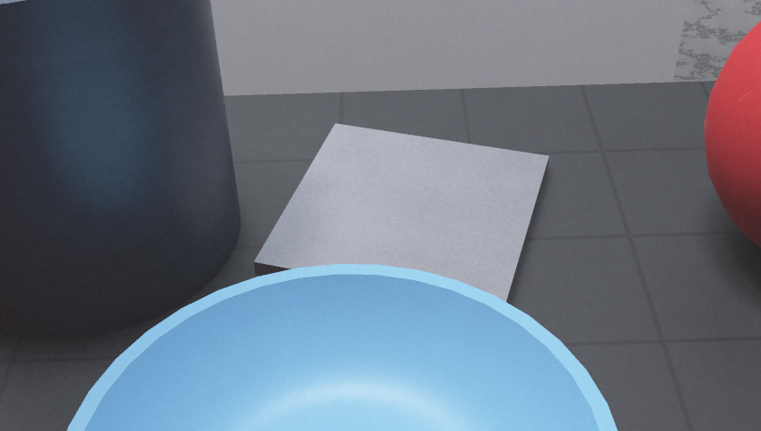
### Between the surface at (320, 183) and the surface at (4, 240), how far is it? Use mm. Reply in plain English.
Roughly 79 millimeters.

### Which sits further from the lens, the surface at (225, 343) or the tile @ (410, 208)? Reply in plain English.
That's the tile @ (410, 208).

### Compute the depth of the surface at (214, 160) in camera coordinates. Use mm. Reply in plain English.
It's about 220 millimeters away.

### Where along the depth axis is the surface at (118, 383), counting from the camera? Use mm. Reply in plain English.
The depth is 183 millimeters.

### Distance between the surface at (669, 313) and the surface at (214, 160) please
Use mm. Reply in plain English.
Looks like 102 millimeters.

